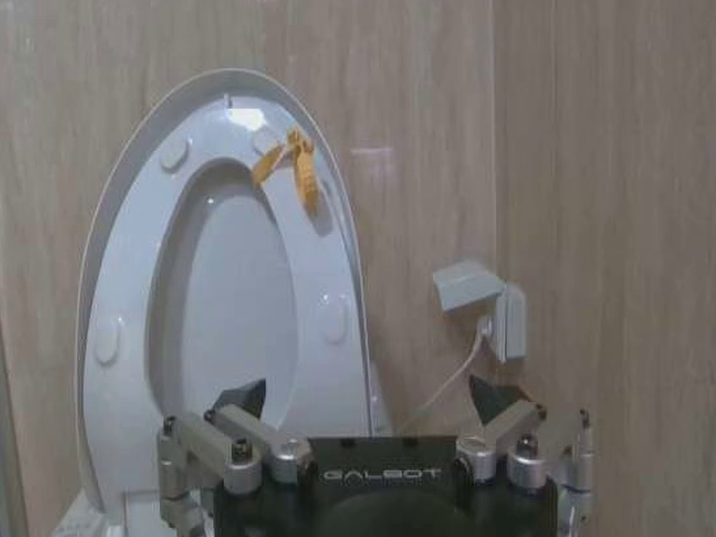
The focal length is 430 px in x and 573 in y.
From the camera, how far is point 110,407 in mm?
538

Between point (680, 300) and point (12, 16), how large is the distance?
115.9 centimetres

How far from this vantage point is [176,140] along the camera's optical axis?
59.3 cm

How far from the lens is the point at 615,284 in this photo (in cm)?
52.1

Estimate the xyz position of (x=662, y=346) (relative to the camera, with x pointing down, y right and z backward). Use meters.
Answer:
(0.061, 0.321, -0.448)

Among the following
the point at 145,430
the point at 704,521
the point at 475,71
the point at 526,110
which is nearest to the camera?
the point at 704,521

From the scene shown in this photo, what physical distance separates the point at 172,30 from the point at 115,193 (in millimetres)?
383

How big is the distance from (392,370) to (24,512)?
81.6 cm

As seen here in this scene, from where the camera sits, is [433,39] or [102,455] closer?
[102,455]

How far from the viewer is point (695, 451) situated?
0.412 metres

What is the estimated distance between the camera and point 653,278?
456 millimetres

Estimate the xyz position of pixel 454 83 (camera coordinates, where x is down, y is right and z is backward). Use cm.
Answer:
(-29.1, 20.2, -88.6)

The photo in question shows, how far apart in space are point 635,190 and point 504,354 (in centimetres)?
36.8

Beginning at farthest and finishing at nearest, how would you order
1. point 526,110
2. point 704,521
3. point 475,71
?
1. point 475,71
2. point 526,110
3. point 704,521

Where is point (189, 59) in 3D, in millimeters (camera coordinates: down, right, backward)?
(-317, -342, -848)

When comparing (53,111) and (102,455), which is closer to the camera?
(102,455)

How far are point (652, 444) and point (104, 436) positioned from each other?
0.658 meters

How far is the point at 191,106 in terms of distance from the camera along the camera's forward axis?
2.039 feet

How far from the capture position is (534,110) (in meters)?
0.711

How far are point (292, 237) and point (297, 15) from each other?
457mm

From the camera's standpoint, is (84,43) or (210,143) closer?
(210,143)

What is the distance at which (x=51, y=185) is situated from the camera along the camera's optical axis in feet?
2.805

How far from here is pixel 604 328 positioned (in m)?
0.546
